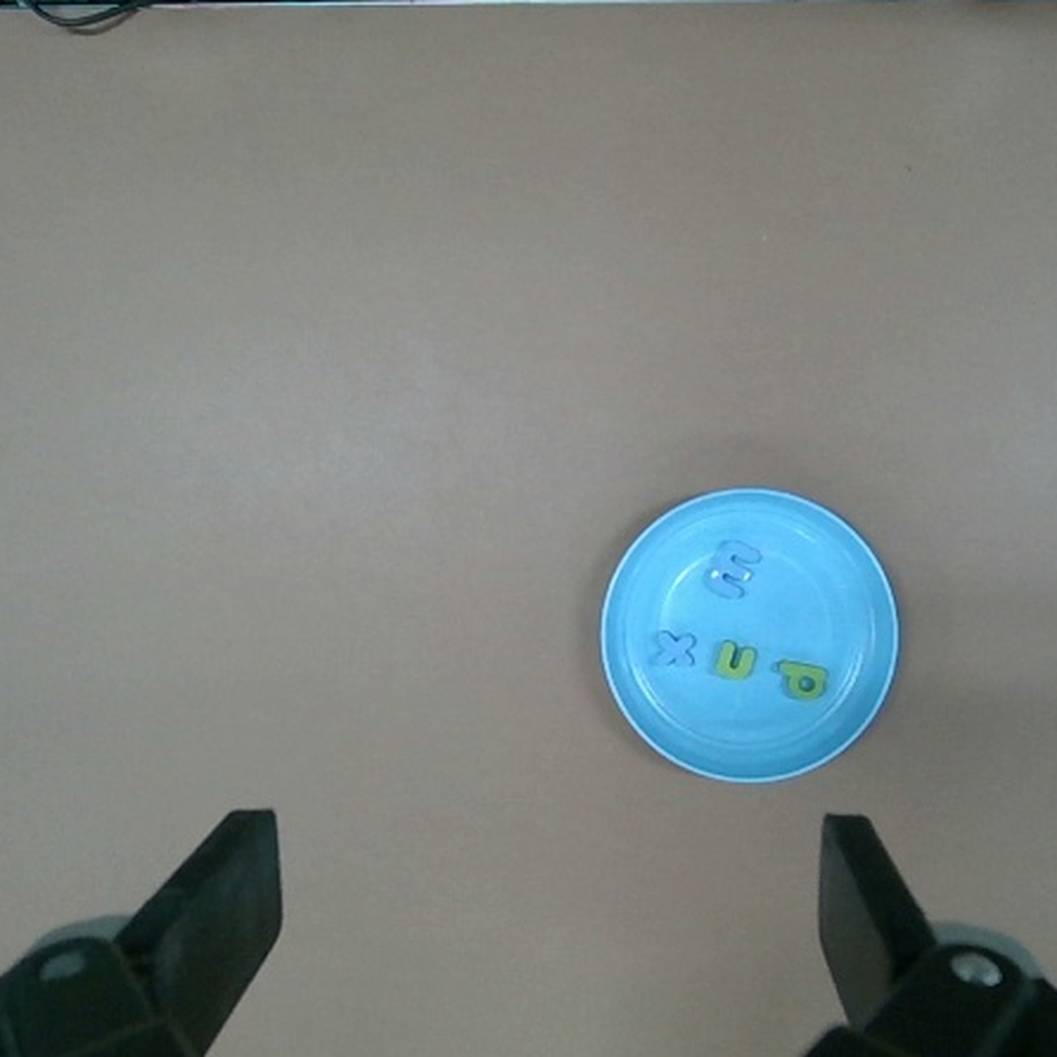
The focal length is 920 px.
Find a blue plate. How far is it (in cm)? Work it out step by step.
Pixel: (750, 629)
Endpoints: (603, 635), (897, 635)
Size in the image = 897 - 603 = 294 px
Actual size ≈ 19.9 cm
Depth = focal length · actual size / size in the image = 920 · 19.9 / 294 = 62.3 cm
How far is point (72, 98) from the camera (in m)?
0.665
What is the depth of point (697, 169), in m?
0.648
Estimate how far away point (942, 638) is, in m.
0.642
